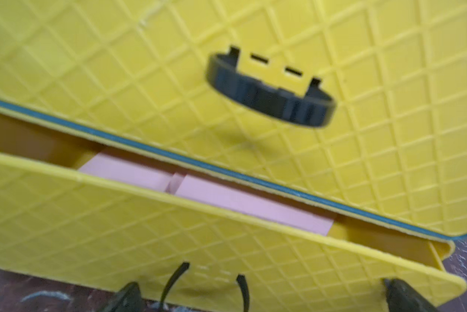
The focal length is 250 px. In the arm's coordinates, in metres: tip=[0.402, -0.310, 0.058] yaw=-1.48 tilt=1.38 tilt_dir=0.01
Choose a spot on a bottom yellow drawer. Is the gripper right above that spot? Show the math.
Bottom yellow drawer: at (101, 228)
Spot straight below the gripper: (254, 303)
Gap right in the image: about -0.061 m
Gap up in the image: about 0.009 m
Image right, in the arm's axes = (cos(yaw), sin(yaw)) = (cos(-1.48), sin(-1.48)) = (0.091, -0.996)
Image up, in the arm's axes = (-sin(yaw), cos(yaw)) = (0.996, 0.091)
Move = gap right * image right + gap up * image up = -0.061 * (0.091, -0.996) + 0.009 * (0.996, 0.091) = (0.003, 0.062) m
Goal = tip + move = (0.402, -0.310) + (0.003, 0.062) = (0.405, -0.248) m
Distance to move = sqrt(0.003^2 + 0.062^2) = 0.062 m
Lined up (within 0.02 m)? 0.062 >= 0.02, so no
